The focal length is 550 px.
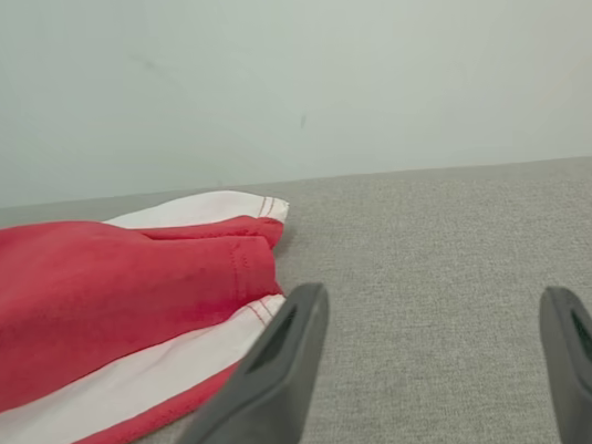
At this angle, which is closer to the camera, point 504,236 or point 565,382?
point 565,382

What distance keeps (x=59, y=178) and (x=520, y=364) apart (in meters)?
0.652

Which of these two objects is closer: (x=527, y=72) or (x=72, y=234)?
(x=72, y=234)

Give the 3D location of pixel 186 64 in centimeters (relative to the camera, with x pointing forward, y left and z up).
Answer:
(65.1, 11.7, 17.4)

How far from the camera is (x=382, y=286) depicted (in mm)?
284

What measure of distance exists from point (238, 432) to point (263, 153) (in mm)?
623

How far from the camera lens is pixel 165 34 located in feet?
2.098

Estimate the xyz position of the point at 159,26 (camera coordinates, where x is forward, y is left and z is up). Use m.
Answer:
(0.636, 0.142, 0.210)

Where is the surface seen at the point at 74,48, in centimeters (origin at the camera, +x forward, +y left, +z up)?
(66.3, 23.3, 18.8)

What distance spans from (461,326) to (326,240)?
11.6 centimetres

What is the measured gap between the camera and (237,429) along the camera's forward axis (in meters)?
0.076

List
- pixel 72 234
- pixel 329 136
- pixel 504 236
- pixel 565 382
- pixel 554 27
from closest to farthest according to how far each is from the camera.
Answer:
pixel 565 382 → pixel 72 234 → pixel 504 236 → pixel 554 27 → pixel 329 136

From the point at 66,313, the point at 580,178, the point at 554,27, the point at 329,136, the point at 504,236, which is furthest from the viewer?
the point at 329,136

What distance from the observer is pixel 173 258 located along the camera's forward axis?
26.6 centimetres

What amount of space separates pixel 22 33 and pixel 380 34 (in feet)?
1.251

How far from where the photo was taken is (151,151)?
70.9cm

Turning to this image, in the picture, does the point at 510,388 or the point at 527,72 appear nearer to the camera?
the point at 510,388

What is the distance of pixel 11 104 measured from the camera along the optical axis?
70.7 centimetres

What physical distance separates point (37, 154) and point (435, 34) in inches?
19.20

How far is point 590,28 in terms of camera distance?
1.809 ft

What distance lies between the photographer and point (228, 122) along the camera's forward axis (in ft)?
2.217

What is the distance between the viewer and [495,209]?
345 mm

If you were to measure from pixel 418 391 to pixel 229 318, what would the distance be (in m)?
0.095
